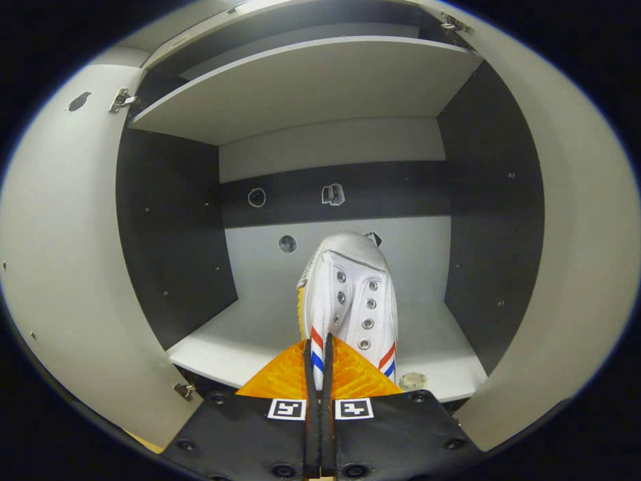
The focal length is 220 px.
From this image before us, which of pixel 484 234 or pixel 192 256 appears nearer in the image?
pixel 484 234

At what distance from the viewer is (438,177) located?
35.7 centimetres

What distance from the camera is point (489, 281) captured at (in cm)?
21.4

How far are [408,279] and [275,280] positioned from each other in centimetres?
28.8

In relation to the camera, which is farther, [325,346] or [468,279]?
[468,279]

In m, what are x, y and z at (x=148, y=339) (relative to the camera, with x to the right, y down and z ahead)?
(-0.264, 0.170, 0.219)

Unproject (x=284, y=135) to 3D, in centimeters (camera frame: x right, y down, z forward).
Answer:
(-7.4, -25.1, 40.2)

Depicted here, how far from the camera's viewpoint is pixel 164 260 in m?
0.296

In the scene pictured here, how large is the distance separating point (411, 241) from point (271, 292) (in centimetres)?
33.2

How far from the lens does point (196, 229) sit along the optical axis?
0.382 metres

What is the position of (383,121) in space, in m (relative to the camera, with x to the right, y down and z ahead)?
(0.125, -0.267, 0.356)

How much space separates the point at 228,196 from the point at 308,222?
0.199 metres

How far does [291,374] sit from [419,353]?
0.781 ft

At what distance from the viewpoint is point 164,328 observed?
0.263 meters

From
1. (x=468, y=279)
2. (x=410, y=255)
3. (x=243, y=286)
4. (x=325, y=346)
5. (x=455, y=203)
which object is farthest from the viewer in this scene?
(x=243, y=286)

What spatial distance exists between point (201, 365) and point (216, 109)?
0.450 meters

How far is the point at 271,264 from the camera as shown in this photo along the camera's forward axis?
46.5cm

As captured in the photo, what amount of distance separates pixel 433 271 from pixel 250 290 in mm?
416

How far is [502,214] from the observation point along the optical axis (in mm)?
180

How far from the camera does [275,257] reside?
0.459m

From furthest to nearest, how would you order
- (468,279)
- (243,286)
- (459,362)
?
(243,286)
(468,279)
(459,362)

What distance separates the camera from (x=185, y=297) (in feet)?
1.089

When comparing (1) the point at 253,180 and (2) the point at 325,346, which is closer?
(2) the point at 325,346
